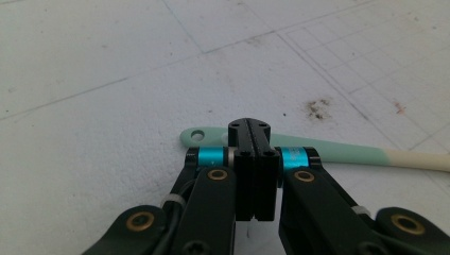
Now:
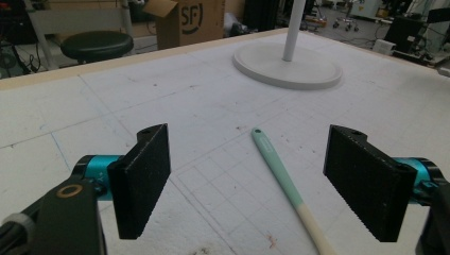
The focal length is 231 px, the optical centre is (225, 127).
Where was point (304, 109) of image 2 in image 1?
out of view
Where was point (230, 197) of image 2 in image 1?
[348, 62]
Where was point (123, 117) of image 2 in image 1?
out of view
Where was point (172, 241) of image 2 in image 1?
[289, 88]
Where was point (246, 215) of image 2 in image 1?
[368, 80]
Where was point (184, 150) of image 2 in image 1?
[290, 11]
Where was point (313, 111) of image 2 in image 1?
out of view
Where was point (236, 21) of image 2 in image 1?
out of view
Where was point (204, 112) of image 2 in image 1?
out of view
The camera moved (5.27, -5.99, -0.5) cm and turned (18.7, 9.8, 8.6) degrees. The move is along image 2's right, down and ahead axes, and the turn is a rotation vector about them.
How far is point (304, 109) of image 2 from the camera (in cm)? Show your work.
In image 1: out of view, so can't triangulate
Depth ≈ 32.4 cm
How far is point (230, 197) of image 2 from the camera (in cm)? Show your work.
In image 1: (348, 62)
Lens distortion: small
Without the rotation = (348, 62) rotated by (-18.7, -9.8, -8.6) degrees = (293, 128)
Disparity in y = 128 - 197 = -69 px
Pixels from centre = 128 - 127 = 1 px
Depth = (focal length * move down - pixels from centre * move ahead) / disparity = (231 * (-5.99) - 1 * (-0.5)) / (-69) = (-1383.69 - (-0.5)) / (-69) = -1383.19 / (-69) = 20.0 cm
